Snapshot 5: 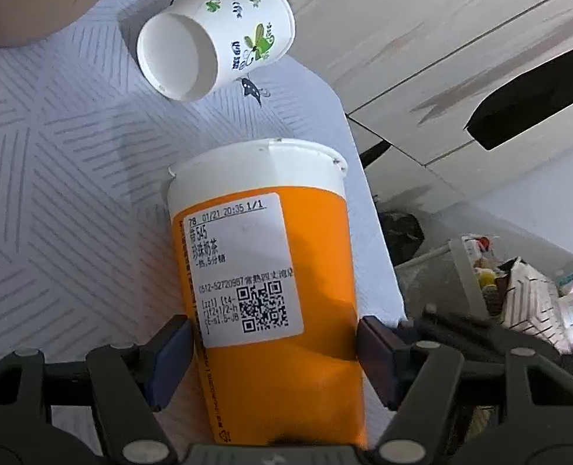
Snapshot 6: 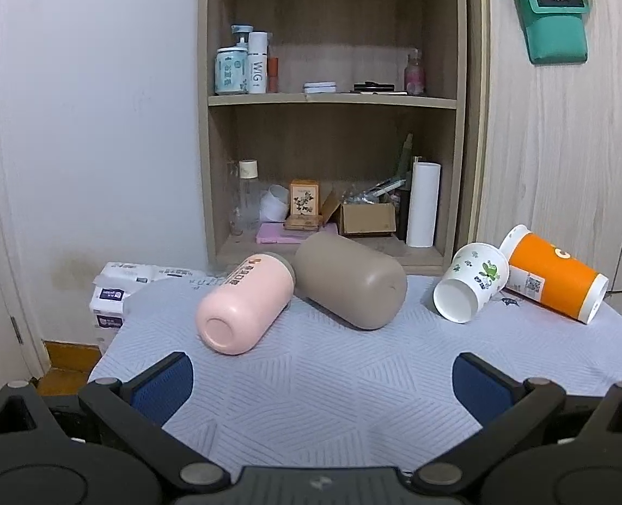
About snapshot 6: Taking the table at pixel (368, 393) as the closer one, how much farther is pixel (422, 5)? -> 0.50 metres
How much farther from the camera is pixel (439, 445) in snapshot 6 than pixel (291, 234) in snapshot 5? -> 0.10 metres
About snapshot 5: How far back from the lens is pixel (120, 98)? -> 0.20 metres
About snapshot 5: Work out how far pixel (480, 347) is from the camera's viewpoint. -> 0.19 metres
